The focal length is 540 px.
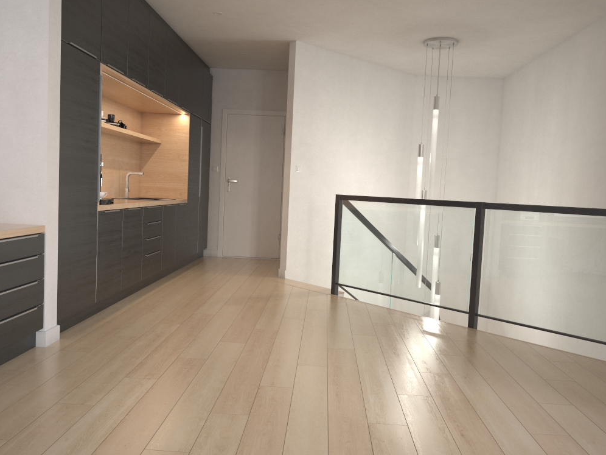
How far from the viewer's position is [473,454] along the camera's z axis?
2193mm

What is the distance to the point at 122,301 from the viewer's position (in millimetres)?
4650

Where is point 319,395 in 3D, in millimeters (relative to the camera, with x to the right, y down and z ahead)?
(85, 852, 2751)

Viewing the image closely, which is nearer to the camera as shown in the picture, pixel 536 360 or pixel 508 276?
pixel 536 360

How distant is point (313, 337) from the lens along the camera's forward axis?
12.5ft

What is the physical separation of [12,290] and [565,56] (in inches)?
216

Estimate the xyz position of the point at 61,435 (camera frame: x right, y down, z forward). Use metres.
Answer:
(-0.98, 0.84, 2.18)

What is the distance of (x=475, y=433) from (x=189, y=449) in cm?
124

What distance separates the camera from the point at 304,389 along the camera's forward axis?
2815 millimetres

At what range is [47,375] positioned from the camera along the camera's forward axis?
112 inches

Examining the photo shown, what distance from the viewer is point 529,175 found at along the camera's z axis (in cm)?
642

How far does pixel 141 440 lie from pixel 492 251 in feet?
9.82

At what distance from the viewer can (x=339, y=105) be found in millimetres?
6608

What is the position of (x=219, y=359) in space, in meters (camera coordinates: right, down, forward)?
(-0.50, 0.79, 3.24)

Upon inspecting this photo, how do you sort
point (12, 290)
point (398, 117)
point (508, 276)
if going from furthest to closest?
point (398, 117) > point (508, 276) > point (12, 290)

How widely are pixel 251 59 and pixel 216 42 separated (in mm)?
867

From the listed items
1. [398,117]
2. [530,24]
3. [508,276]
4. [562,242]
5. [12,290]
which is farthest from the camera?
[398,117]

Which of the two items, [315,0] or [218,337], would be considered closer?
[218,337]

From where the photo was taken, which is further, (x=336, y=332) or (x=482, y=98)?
(x=482, y=98)

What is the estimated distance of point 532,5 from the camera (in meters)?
4.63

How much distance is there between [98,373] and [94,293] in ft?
4.12

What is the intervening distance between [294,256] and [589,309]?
11.0 ft

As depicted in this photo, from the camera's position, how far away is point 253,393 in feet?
8.94
